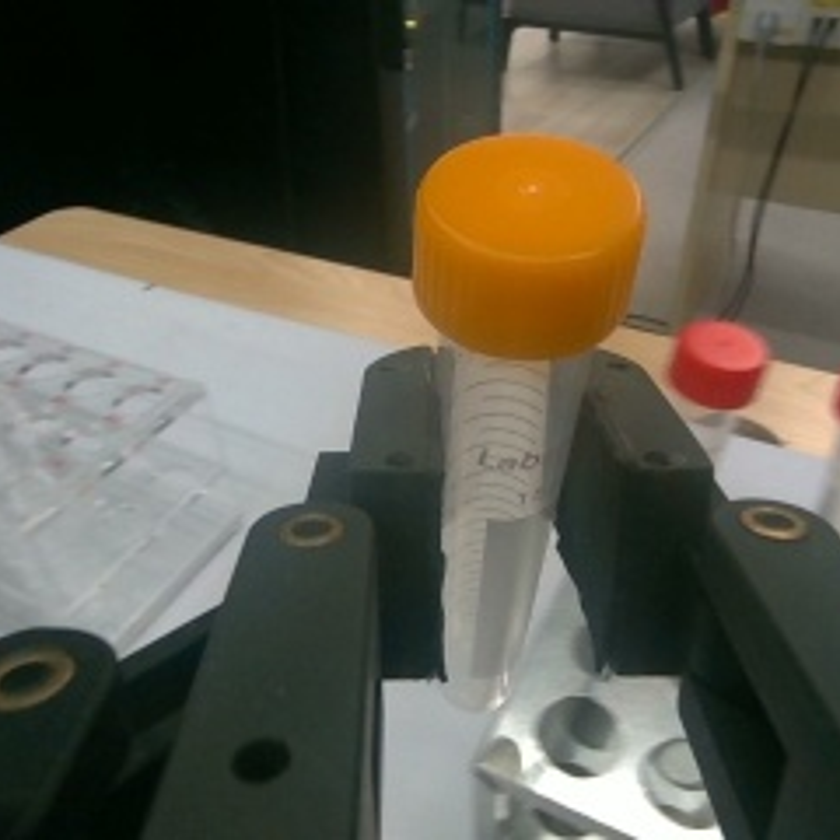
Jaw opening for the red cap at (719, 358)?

1.8 cm

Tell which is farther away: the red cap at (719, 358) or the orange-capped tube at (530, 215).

the red cap

